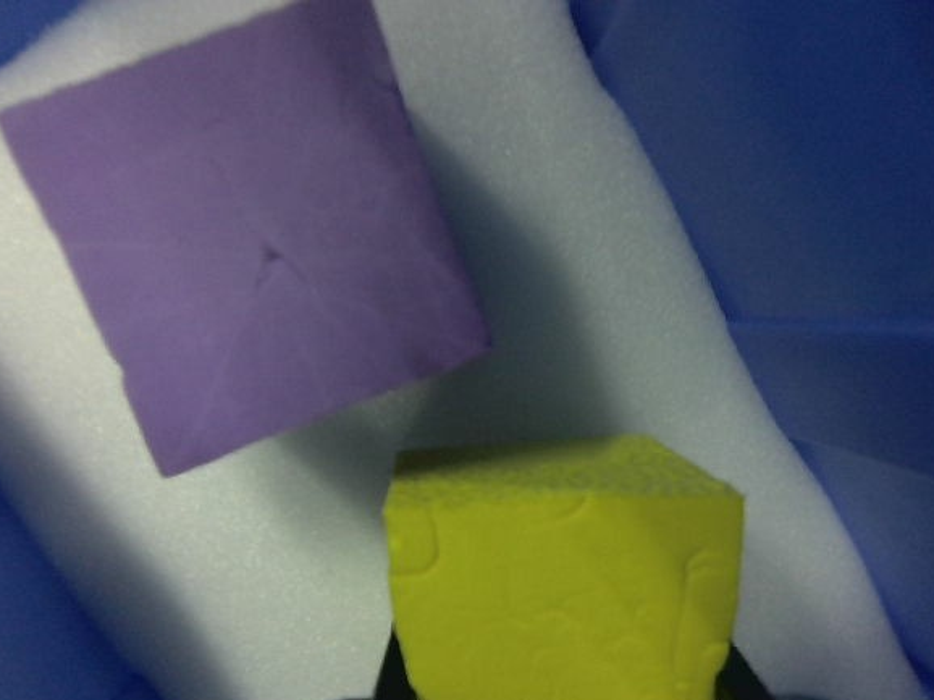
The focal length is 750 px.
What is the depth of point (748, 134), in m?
0.132
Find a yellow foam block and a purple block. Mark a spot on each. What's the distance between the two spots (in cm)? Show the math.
Yellow foam block: pixel (564, 574), depth ≈ 12.0 cm
Purple block: pixel (235, 189), depth ≈ 11.3 cm
Difference across the image ≈ 7.8 cm
Depth difference = 12.0 - 11.3 = 0.7 cm
Straight-line distance = sqrt(difference across the image^2 + depth difference^2) = sqrt(7.8^2 + 0.7^2) = 7.8 cm
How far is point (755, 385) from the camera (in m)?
0.189
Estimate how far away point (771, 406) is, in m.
0.186
